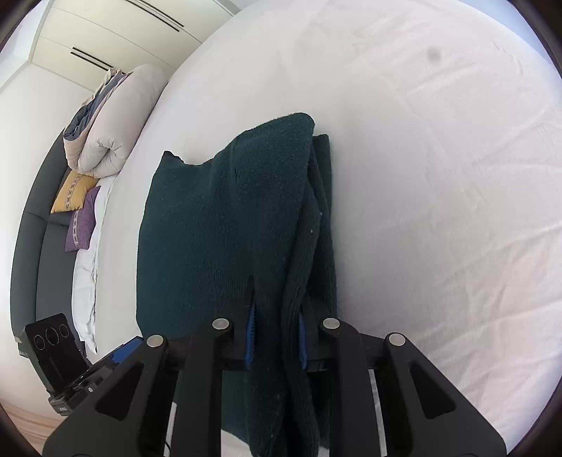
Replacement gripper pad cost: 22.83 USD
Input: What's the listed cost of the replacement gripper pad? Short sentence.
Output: The replacement gripper pad costs 22.83 USD.
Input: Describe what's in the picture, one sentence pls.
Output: A gripper is at a dark green piece of fabric lying on a white bed, with a rolled-up bundle of bedding and some cushions in the background.
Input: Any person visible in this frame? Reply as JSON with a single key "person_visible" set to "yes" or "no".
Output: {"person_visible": "no"}
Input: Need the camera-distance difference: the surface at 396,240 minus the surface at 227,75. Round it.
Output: approx. -23cm
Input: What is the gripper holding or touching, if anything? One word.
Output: Fabric
